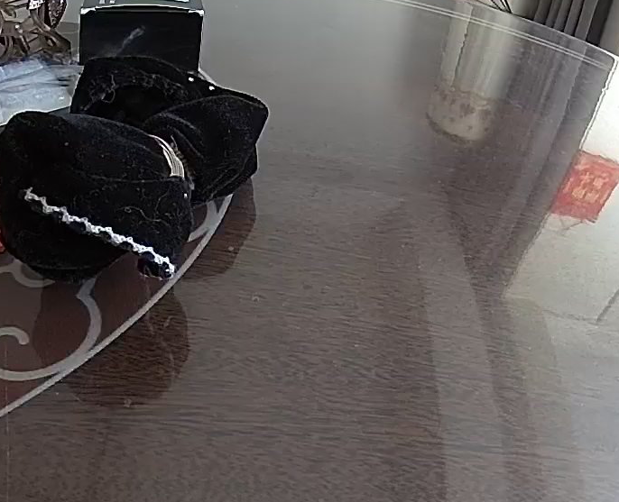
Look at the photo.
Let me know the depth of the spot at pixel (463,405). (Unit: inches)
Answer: It's 5.9 inches away.
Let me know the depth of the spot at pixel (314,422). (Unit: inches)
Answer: It's 5.3 inches away.
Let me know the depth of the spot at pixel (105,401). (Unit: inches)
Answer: It's 5.0 inches away.
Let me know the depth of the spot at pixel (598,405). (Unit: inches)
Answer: It's 6.3 inches away.
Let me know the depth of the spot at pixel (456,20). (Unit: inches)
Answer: It's 17.6 inches away.
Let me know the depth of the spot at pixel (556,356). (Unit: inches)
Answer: It's 6.8 inches away.
